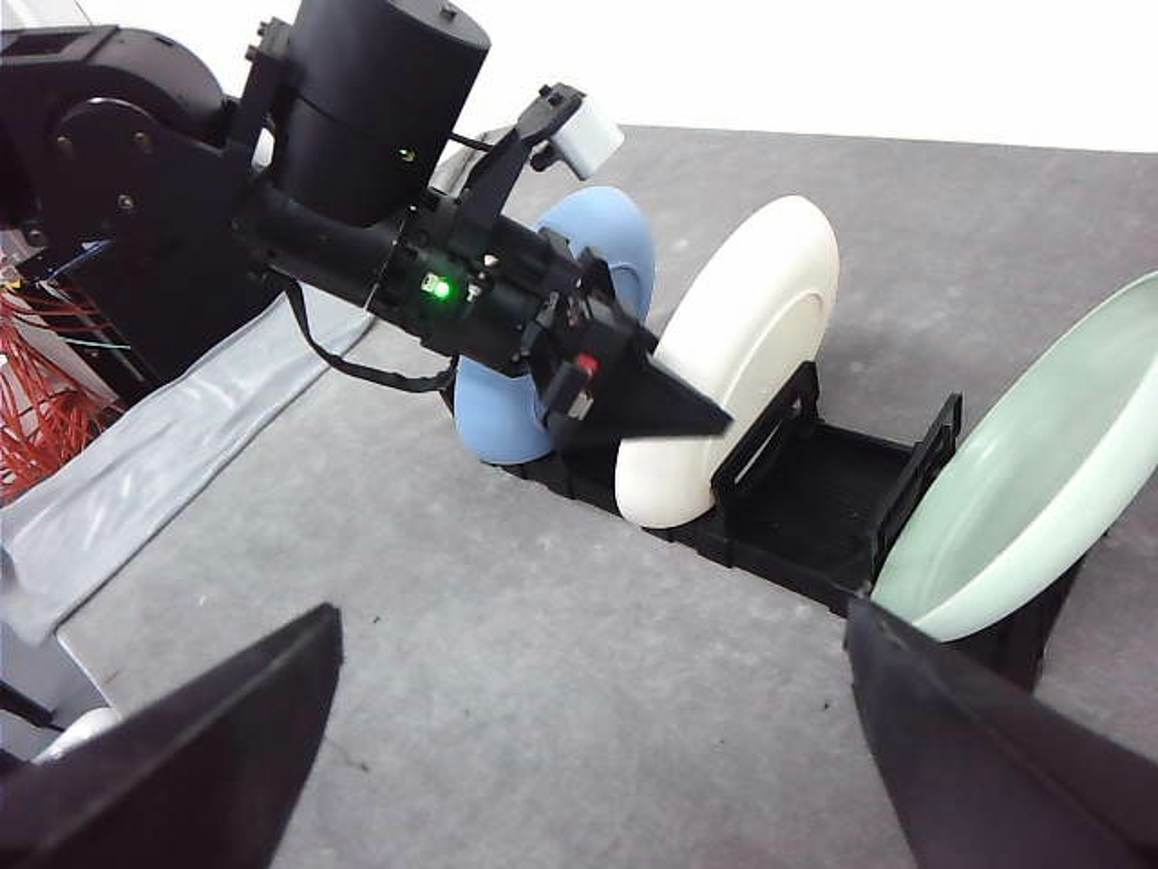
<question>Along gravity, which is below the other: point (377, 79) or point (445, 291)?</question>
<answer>Point (445, 291)</answer>
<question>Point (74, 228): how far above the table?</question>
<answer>0.32 m</answer>
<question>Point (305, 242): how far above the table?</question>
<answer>0.28 m</answer>
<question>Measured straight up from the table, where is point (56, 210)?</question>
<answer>0.33 m</answer>
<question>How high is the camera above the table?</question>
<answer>0.41 m</answer>
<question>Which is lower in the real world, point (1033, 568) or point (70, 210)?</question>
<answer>Point (1033, 568)</answer>
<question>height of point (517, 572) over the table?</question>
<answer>0.00 m</answer>
